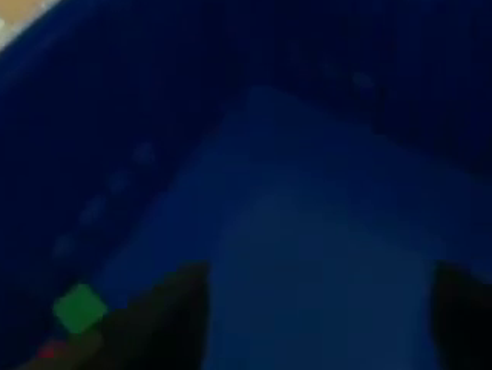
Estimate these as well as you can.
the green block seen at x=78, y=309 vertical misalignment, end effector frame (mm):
down: 148
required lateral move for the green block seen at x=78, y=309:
left
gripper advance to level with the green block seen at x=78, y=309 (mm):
219
